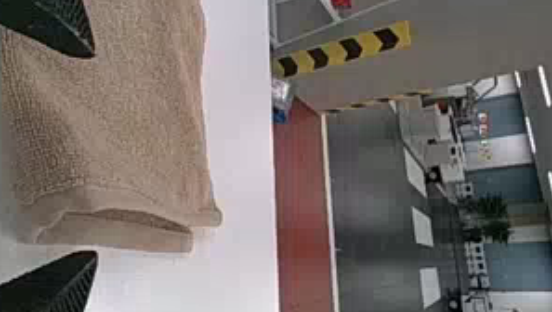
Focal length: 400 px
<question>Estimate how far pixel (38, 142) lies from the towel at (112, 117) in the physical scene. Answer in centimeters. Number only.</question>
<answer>5.6</answer>
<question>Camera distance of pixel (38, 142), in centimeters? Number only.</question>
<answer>19.5</answer>
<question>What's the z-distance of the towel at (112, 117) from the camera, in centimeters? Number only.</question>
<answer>24.6</answer>
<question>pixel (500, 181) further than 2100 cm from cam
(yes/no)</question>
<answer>no</answer>
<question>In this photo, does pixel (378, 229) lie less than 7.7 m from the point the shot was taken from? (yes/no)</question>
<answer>yes</answer>
